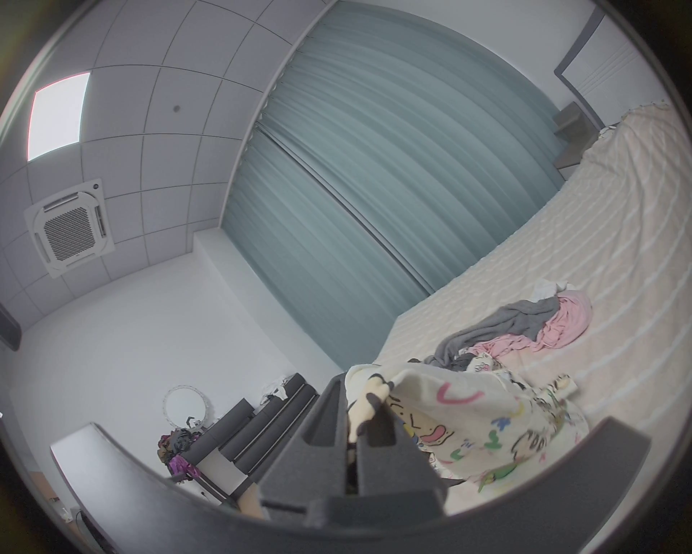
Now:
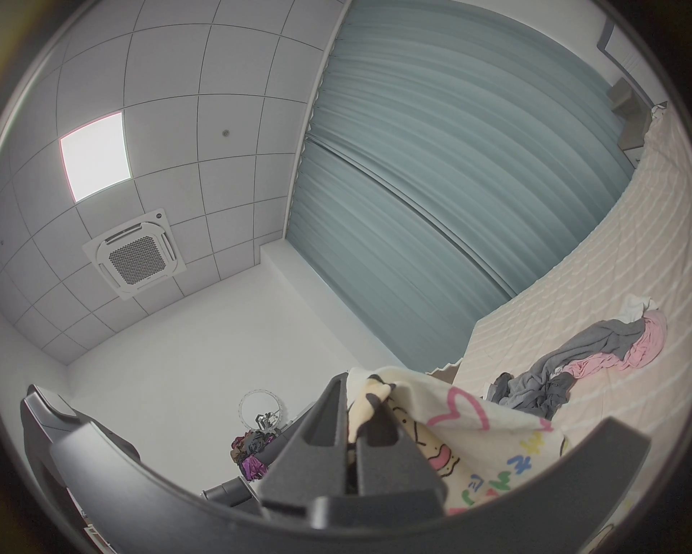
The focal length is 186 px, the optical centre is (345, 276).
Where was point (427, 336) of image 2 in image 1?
[354, 333]
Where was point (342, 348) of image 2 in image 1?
[270, 343]
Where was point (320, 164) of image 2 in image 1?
[264, 154]
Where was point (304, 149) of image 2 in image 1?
[252, 137]
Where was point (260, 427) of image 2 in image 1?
[187, 426]
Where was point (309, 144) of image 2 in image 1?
[257, 133]
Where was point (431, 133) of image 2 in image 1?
[370, 137]
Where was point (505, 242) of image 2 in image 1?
[427, 244]
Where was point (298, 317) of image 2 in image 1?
[226, 310]
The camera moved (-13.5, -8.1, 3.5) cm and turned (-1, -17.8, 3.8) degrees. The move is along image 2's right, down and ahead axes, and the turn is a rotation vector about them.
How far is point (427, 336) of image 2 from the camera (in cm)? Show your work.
Same point in image 1: (354, 333)
Lens distortion: small
Corrected for the turn = (354, 333) rotated by (1, 17.8, -3.8) degrees = (419, 331)
Parallax in x = 419 − 427 = -8 px, too small to triangulate
Estimated depth ≈ 183.9 cm
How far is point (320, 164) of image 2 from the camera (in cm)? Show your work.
Same point in image 1: (264, 154)
Lens distortion: too large to triangulate
Estimated depth ≈ 187.1 cm
